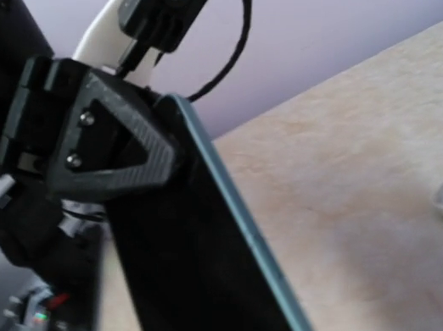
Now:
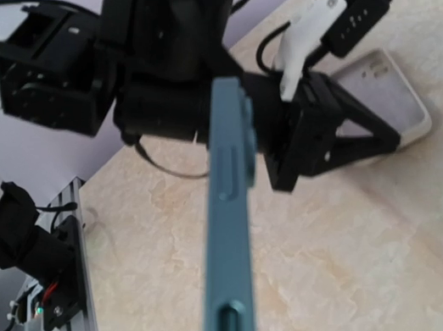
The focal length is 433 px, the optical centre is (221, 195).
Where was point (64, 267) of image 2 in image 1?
[78, 279]
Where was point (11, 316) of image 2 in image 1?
[8, 313]
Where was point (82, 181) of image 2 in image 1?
hidden
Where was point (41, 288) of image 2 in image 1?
[49, 294]
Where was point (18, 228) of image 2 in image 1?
[40, 230]
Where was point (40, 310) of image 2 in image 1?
[43, 316]
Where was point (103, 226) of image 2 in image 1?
hidden
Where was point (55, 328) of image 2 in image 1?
out of view
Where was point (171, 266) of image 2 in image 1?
hidden
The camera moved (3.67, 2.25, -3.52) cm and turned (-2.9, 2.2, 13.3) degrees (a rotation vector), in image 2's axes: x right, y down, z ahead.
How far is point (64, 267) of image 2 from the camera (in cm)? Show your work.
Match in image 1: (78, 279)
Lens distortion: too large to triangulate
Estimated depth ~ 54.6 cm
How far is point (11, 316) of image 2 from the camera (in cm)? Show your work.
Match in image 1: (8, 313)
Lens distortion: too large to triangulate
Estimated depth ~ 56.5 cm
